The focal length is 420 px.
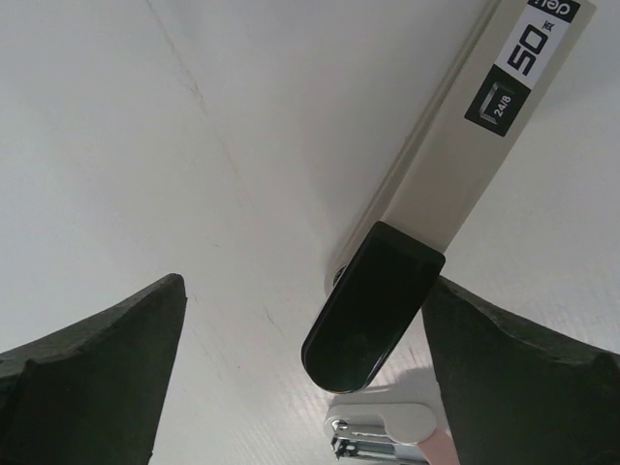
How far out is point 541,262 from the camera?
0.177 metres

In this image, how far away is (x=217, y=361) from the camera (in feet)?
0.858

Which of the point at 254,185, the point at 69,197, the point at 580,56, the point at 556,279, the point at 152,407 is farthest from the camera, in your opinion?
the point at 69,197

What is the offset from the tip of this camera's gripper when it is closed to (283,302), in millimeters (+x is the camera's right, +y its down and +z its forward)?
(-12, 21, 78)

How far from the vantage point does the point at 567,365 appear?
0.070m

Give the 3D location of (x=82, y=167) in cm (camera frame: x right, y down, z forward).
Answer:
(-13.0, -3.7, 23.6)

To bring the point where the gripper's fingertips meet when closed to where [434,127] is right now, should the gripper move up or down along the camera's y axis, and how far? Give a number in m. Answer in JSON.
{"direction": "up", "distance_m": 0.051}

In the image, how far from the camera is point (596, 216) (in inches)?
6.45

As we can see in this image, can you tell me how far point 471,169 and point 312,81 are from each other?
82mm

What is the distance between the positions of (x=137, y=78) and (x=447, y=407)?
19.7cm

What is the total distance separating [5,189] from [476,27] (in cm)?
28.3

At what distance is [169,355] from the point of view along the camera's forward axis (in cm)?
12.8

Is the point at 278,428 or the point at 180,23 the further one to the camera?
the point at 278,428

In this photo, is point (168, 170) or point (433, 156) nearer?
point (433, 156)

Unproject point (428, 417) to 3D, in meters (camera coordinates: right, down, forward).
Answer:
(0.061, 0.095, 0.213)

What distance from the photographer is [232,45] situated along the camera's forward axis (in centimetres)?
18.3

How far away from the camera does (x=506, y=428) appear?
8.7 centimetres

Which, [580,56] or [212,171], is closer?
[580,56]

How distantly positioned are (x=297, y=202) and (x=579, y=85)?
0.122 metres

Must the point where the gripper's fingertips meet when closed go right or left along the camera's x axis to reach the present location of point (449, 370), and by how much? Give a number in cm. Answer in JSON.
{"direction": "right", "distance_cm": 4.3}

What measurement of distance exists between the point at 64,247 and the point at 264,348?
0.478 feet

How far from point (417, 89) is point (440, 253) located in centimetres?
7.2

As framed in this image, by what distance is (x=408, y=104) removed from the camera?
170 millimetres

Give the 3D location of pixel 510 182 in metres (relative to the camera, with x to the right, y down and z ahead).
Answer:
(0.081, -0.020, 0.169)

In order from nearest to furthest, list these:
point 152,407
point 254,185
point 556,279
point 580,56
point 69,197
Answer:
point 152,407
point 580,56
point 556,279
point 254,185
point 69,197

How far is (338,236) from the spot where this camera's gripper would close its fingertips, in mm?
58

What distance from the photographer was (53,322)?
299mm
